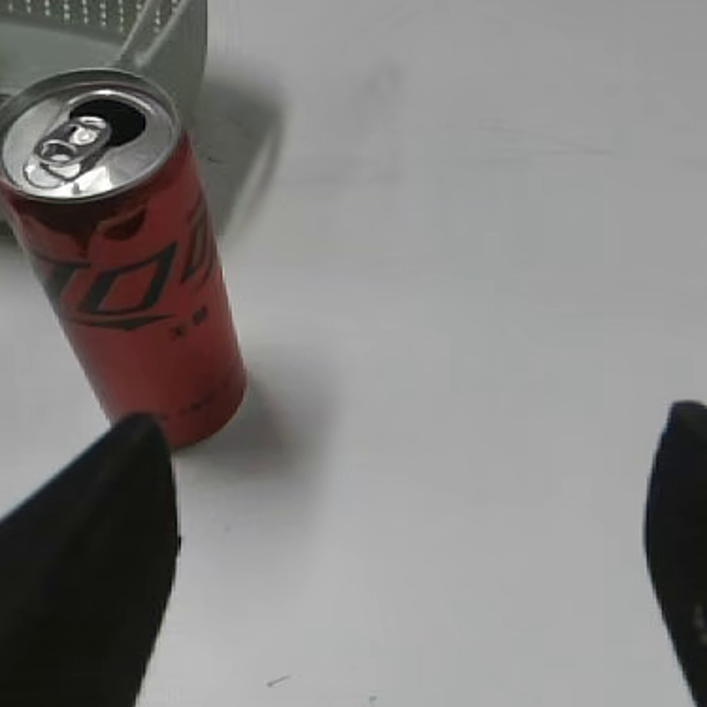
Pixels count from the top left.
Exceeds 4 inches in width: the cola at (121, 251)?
No.
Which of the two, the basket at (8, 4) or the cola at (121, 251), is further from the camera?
The basket sits farther back.
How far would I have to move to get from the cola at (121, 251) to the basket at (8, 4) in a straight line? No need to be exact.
I'd say 12 inches.
